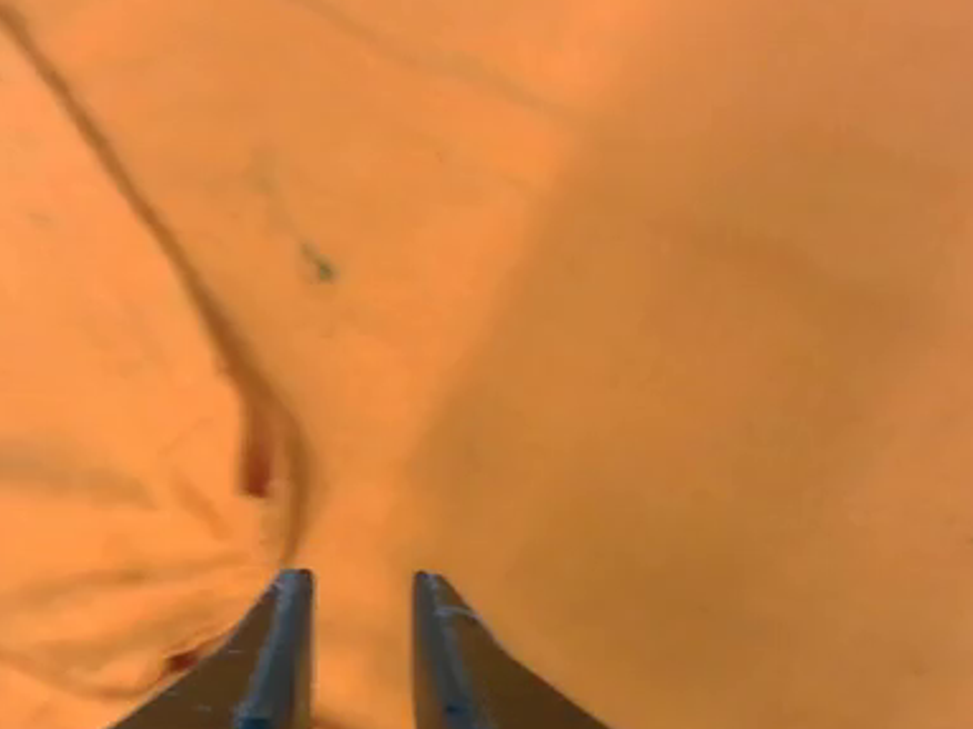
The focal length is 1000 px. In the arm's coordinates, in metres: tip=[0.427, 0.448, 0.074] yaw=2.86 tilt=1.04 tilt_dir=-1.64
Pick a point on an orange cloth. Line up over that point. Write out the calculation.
Orange cloth: pixel (656, 240)
Where the gripper would land: (463, 598)
Offset right in the picture ~ 0.042 m
Offset up in the picture ~ 0.070 m
Picture right, in the arm's axes = (cos(yaw), sin(yaw)) = (cos(2.86), sin(2.86)) = (-0.961, 0.278)
Picture up, in the arm's axes = (-sin(yaw), cos(yaw)) = (-0.278, -0.961)
Move = offset right * picture right + offset up * picture up = 0.042 * (-0.961, 0.278) + 0.070 * (-0.278, -0.961) = (-0.060, -0.056) m
Goal = tip + move = (0.427, 0.448) + (-0.060, -0.056) = (0.367, 0.392) m
Distance to move = sqrt((-0.060)**2 + (-0.056)**2) = 0.082 m
Lined up before the move (within 0.02 m)? 0.082 >= 0.02, so no
